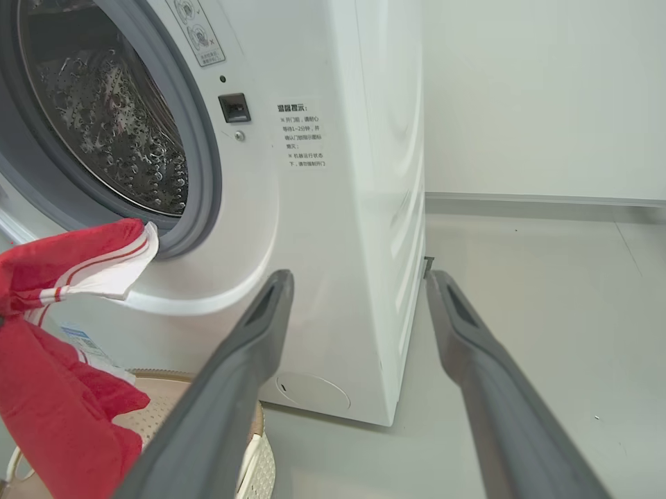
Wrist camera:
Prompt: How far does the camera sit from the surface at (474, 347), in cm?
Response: 7.8 centimetres, roughly.

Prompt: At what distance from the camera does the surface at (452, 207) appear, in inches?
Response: It's 40.4 inches away.

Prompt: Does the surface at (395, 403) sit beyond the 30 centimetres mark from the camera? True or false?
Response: true

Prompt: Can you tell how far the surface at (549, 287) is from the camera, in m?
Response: 0.685 metres or so.

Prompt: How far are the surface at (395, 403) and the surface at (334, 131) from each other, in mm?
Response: ~409 millimetres

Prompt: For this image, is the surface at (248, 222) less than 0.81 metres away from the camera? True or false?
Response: true

